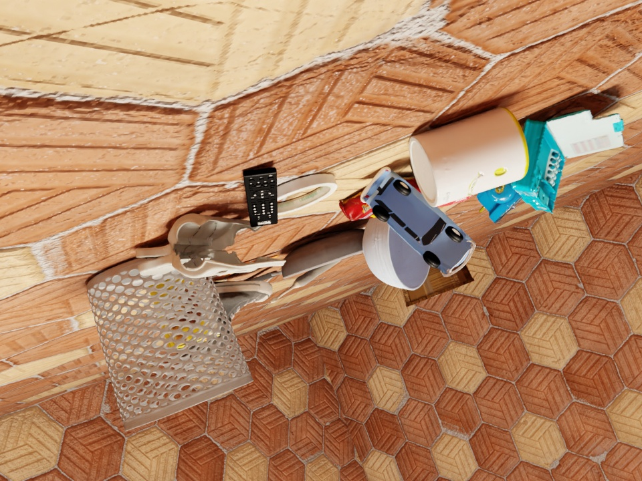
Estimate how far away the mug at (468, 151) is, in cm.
66.3
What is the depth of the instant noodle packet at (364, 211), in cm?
86.1
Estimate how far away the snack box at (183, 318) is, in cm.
88.4
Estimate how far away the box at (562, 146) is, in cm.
85.8
